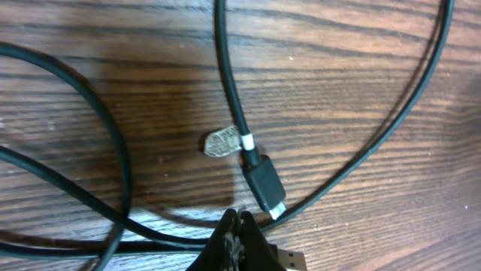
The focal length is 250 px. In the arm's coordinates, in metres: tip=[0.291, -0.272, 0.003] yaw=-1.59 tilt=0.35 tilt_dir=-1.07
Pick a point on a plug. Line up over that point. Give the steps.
Plug: at (261, 176)
Spot straight below the gripper: (230, 206)
Offset right in the picture ≈ 0.010 m
Offset up in the picture ≈ 0.017 m
Picture right, in the arm's axes = (cos(yaw), sin(yaw)) = (cos(-1.59), sin(-1.59)) = (-0.019, -1.000)
Picture up, in the arm's axes = (-sin(yaw), cos(yaw)) = (1.000, -0.019)
Move = offset right × picture right + offset up × picture up = 0.010 × (-0.019, -1.000) + 0.017 × (1.000, -0.019) = (0.017, -0.010) m
New position = tip + move = (0.291, -0.272) + (0.017, -0.010) = (0.308, -0.282) m
Distance to move = √(0.017² + (-0.010)²) = 0.01972 m
Already lined up (within 0.02 m)? 0.01972 < 0.02, so yes
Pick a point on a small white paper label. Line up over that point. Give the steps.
Small white paper label: at (222, 140)
Spot straight below the gripper: (230, 206)
Offset right in the picture ≈ -0.005 m
Offset up in the picture ≈ 0.032 m
Picture right, in the arm's axes = (cos(yaw), sin(yaw)) = (cos(-1.59), sin(-1.59)) = (-0.019, -1.000)
Picture up, in the arm's axes = (-sin(yaw), cos(yaw)) = (1.000, -0.019)
Move = offset right × picture right + offset up × picture up = -0.005 × (-0.019, -1.000) + 0.032 × (1.000, -0.019) = (0.032, 0.004) m
New position = tip + move = (0.291, -0.272) + (0.032, 0.004) = (0.323, -0.268) m
Distance to move = √(0.032² + 0.004²) = 0.032 m
Already lined up (within 0.02 m)? 0.032 ≥ 0.02, so no
